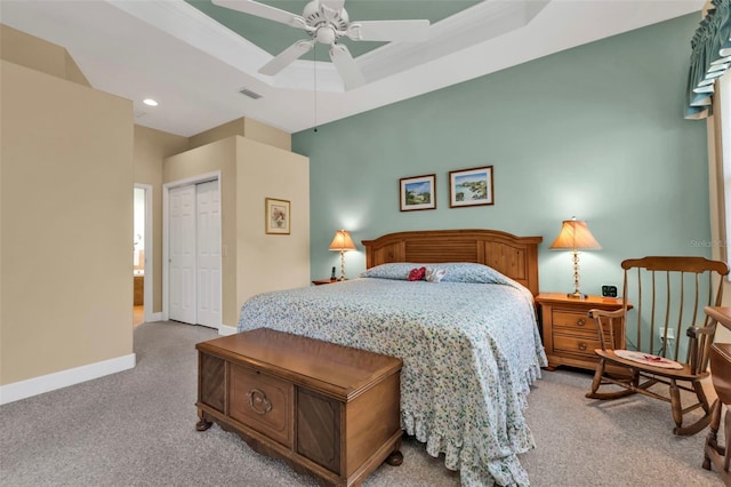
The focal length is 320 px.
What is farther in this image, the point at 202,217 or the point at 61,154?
the point at 202,217

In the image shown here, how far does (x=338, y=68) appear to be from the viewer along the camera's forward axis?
104 inches

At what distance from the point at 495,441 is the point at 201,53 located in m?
3.83

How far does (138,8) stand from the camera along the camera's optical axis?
2.55m

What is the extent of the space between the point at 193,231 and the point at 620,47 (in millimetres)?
5453

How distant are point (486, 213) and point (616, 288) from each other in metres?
1.36

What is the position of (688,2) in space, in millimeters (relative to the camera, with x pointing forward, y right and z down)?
(2512, 2561, -1908)

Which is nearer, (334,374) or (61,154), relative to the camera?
(334,374)

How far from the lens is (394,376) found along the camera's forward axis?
1617mm

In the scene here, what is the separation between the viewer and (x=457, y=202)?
3.71 metres

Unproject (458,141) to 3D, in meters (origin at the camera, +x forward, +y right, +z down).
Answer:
(3.72, 1.09, -1.20)

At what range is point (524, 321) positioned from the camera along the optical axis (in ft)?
7.64

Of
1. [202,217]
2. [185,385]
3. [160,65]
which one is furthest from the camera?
[202,217]

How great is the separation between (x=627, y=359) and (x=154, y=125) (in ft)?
20.3

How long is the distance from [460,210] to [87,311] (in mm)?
3816

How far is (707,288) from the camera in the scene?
2.54 metres

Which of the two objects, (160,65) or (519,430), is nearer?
(519,430)

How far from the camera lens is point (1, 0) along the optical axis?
8.08 feet

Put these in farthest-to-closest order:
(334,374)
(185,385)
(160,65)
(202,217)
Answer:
(202,217) > (160,65) > (185,385) > (334,374)

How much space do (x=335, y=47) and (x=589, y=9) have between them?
2.09 metres

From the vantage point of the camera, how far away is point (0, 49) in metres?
2.73

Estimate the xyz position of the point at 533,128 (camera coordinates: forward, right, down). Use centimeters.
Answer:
(327, 174, -119)

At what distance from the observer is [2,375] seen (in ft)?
7.72
